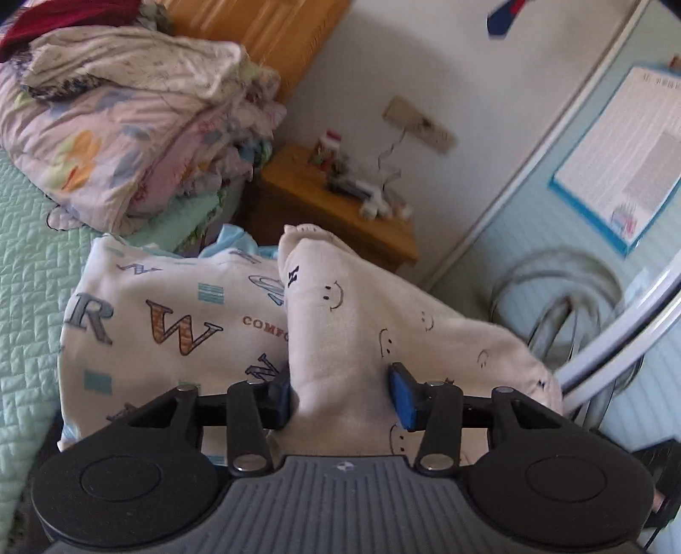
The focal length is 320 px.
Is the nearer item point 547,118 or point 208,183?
point 208,183

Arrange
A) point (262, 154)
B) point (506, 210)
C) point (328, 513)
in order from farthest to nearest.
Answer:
point (506, 210) → point (262, 154) → point (328, 513)

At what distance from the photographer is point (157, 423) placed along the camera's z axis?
0.076 meters

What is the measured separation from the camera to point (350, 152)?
943mm

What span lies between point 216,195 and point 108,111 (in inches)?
10.15

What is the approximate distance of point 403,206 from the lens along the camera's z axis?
0.885 m

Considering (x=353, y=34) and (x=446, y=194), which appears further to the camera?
(x=446, y=194)

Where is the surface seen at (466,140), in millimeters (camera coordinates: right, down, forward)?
(383, -487, 871)

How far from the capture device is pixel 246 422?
0.247ft

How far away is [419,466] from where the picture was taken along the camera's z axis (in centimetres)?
6.0

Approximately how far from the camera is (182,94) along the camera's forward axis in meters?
0.357

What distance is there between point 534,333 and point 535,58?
0.869 meters

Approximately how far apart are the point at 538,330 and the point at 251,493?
82.7 cm

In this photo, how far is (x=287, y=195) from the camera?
67.1 centimetres

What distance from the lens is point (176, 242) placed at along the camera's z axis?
39.5 cm

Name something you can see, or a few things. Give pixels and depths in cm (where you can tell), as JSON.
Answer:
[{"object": "cluttered wooden nightstand", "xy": [341, 213], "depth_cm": 68.9}, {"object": "green quilted bed cover", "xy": [30, 264]}]

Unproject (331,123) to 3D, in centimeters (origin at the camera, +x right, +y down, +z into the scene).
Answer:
(-4.3, -53.5, 89.3)

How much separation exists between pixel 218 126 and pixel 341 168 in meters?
0.462
